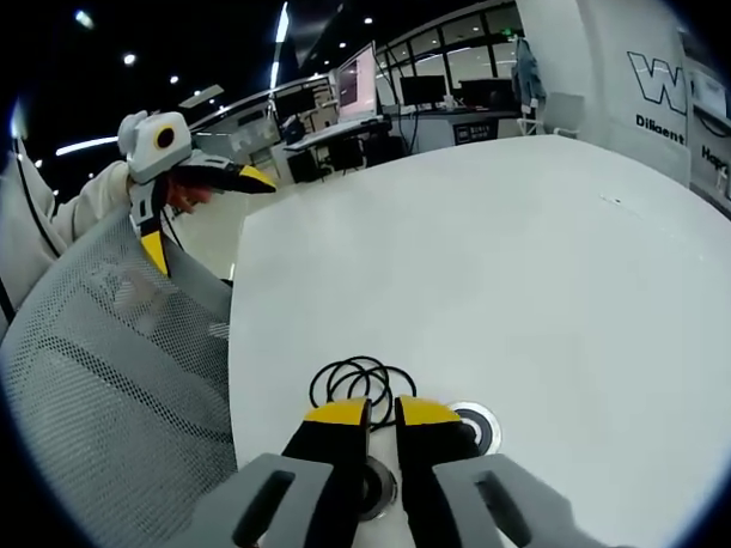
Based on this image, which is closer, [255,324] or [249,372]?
[249,372]

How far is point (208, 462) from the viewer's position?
135 mm

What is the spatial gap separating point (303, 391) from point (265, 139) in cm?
568.0

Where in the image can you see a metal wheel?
(474,428)

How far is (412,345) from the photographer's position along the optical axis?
0.174 meters

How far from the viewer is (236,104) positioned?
159.74 inches

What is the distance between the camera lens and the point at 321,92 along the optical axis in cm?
409.2

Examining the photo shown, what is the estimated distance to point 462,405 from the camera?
11.3cm

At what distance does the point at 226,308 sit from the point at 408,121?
2.440 meters

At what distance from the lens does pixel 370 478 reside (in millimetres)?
94

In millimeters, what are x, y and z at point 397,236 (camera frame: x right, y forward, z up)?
(38, 296, 45)

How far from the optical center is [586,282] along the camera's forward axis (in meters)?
0.165

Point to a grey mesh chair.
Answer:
(102, 381)

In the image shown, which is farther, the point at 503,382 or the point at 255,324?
the point at 255,324

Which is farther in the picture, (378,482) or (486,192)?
(486,192)

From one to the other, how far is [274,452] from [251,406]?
1.76 inches

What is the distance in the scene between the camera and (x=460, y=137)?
5.865 feet

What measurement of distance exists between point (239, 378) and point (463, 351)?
0.179 metres

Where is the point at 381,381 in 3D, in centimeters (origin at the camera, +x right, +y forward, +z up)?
(1.0, 15.6, -7.0)
